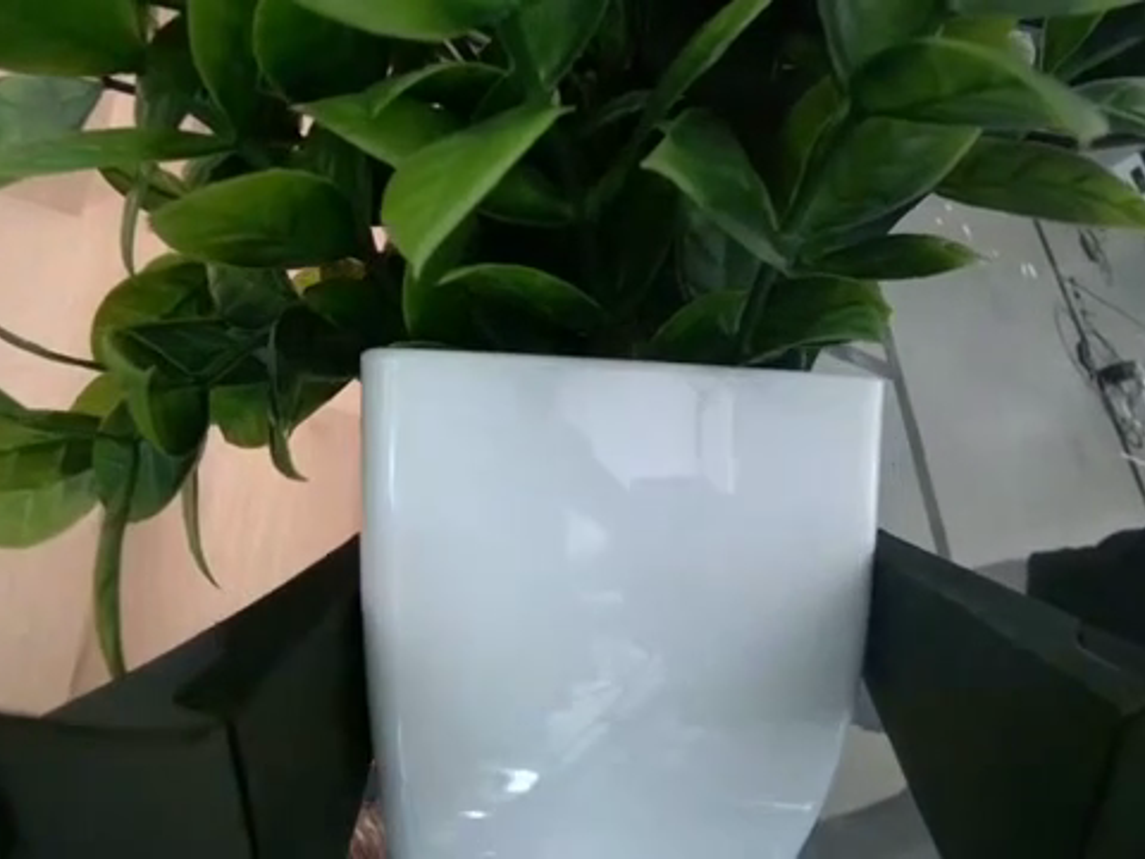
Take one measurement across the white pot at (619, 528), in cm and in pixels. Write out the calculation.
Actual size ≈ 5.6 cm
Edge pixels: (366, 604), (867, 604)
Size in pixels = 867 − 366 = 501 px
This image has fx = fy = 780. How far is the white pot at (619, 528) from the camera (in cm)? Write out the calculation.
Distance = focal length × actual size ÷ size in pixels = 780 × 5.6 ÷ 501 = 8.7 cm
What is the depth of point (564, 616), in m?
0.080
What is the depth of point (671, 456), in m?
0.080
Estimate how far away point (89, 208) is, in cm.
42.4
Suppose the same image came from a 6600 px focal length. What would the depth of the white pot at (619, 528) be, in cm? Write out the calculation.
Distance = focal length × actual size ÷ size in pixels = 6600 × 5.6 ÷ 501 = 73.8 cm
